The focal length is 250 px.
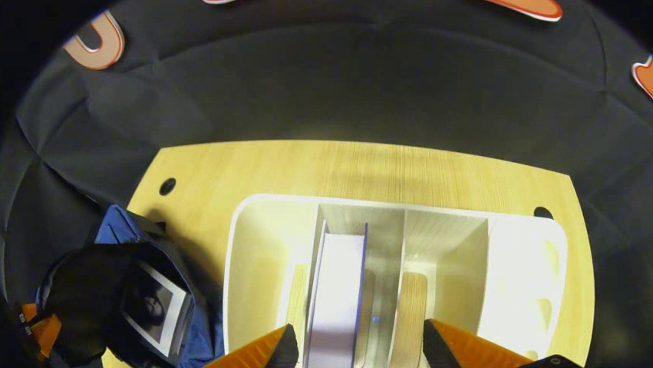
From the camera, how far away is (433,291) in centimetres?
31.6

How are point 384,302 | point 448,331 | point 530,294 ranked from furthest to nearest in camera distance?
point 384,302 → point 530,294 → point 448,331

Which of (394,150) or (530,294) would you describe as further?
(394,150)

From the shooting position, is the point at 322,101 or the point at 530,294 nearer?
the point at 530,294

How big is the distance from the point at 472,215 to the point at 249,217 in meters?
0.222

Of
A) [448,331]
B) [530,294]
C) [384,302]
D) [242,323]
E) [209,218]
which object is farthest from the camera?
[209,218]

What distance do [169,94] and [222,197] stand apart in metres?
0.274

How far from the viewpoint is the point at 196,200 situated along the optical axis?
0.504 m

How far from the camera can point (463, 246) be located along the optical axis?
0.815 feet

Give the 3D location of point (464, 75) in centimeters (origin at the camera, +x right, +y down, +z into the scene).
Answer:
(16.7, -16.7, 25.1)

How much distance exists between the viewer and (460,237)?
0.241 meters

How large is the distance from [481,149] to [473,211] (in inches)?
12.10

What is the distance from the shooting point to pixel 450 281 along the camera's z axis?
279mm

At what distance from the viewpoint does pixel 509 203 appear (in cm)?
38.7

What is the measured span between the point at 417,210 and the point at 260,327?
0.269 m

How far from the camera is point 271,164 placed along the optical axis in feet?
1.696

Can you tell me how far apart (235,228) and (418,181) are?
338 millimetres

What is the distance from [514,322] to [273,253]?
320 mm

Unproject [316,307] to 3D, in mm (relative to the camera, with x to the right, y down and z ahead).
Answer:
(-7, 82, 128)

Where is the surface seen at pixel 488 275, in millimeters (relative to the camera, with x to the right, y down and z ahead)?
(151, 90, 178)

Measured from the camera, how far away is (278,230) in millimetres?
293

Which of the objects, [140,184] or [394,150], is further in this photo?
[140,184]

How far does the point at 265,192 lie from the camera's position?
478 mm
